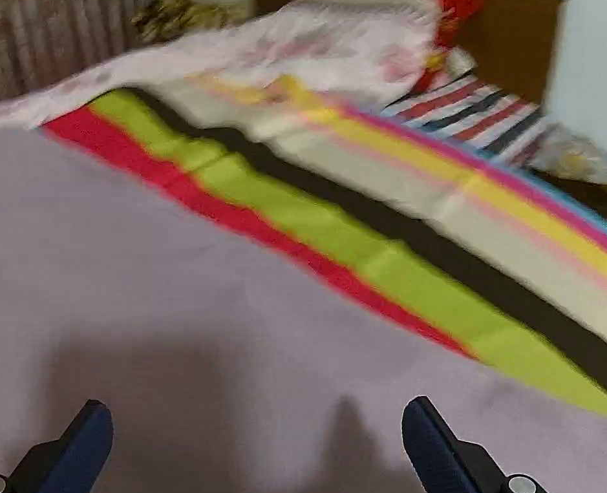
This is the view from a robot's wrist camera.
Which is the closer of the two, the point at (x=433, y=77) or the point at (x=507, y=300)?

Should be the point at (x=507, y=300).

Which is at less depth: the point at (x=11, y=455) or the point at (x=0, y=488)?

the point at (x=0, y=488)

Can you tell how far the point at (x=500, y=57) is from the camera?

It's 49.7 inches away.

